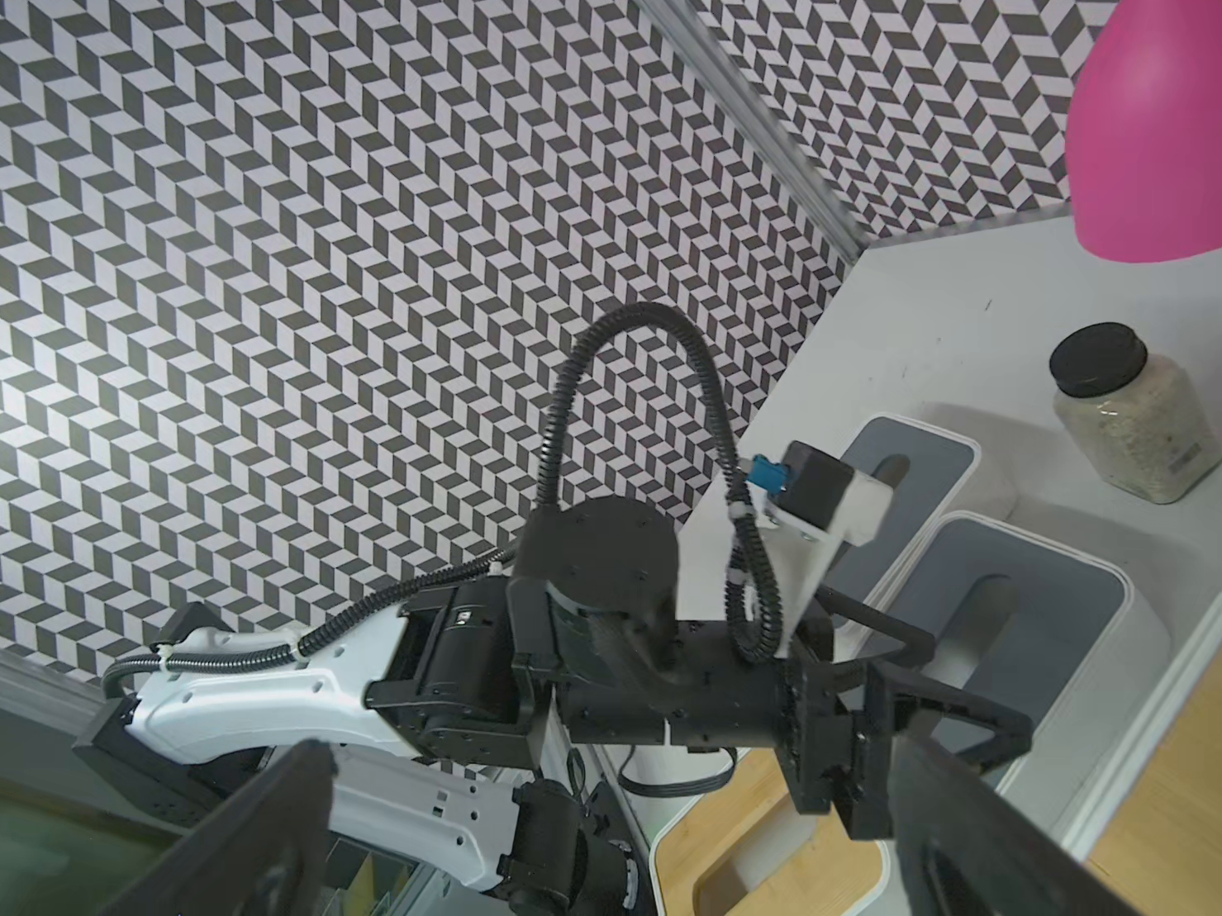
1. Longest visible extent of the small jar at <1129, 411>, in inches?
4 in.
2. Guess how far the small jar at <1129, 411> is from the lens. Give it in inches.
12 in.
